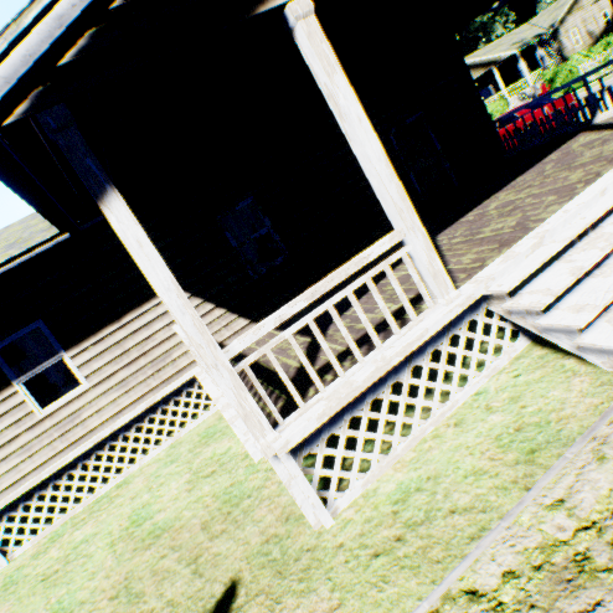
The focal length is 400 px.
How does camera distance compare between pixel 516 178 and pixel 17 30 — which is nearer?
pixel 17 30

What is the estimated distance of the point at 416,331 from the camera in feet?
14.2

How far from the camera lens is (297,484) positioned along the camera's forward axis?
154 inches

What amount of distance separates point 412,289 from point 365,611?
12.8 ft

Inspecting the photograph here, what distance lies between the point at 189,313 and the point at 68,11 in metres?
2.33

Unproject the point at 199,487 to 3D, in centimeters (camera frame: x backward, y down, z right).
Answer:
(-599, 277, -167)

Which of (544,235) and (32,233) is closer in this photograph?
(544,235)

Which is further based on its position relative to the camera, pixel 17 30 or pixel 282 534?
pixel 282 534

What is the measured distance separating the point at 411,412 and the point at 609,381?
1957 millimetres

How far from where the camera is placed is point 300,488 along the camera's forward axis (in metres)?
3.86

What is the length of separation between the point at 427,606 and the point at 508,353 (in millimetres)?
3009

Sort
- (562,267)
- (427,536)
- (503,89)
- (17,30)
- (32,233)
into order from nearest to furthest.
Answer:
(17,30) → (427,536) → (562,267) → (32,233) → (503,89)

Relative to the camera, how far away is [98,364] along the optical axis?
756 cm

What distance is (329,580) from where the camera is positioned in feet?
11.3

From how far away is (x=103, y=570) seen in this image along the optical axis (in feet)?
17.3

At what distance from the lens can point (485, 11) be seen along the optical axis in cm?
1031

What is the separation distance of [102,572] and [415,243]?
19.4 ft

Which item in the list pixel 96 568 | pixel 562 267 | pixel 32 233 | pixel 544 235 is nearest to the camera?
pixel 562 267

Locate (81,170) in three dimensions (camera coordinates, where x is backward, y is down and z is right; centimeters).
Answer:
(-308, -111, -184)

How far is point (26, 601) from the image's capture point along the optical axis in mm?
5541

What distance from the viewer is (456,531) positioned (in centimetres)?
331

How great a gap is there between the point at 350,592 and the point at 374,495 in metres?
0.97

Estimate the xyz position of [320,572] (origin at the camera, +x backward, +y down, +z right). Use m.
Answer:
(-3.57, 2.37, 0.11)
